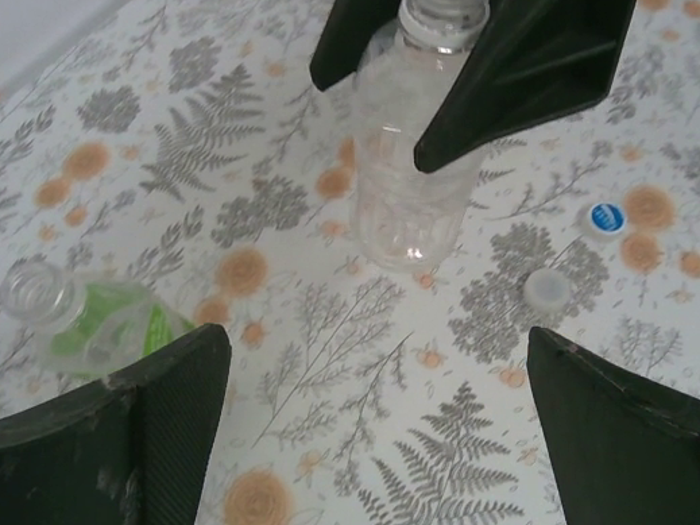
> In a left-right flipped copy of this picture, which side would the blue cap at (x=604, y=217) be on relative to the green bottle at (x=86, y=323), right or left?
left
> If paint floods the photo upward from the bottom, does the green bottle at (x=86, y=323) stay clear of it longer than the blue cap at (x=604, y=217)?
no
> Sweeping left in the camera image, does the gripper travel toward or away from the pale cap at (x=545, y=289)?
away from
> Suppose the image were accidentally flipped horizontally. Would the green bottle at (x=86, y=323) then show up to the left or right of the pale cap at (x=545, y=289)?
right
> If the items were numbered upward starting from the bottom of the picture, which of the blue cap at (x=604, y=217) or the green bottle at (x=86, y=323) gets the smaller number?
the green bottle
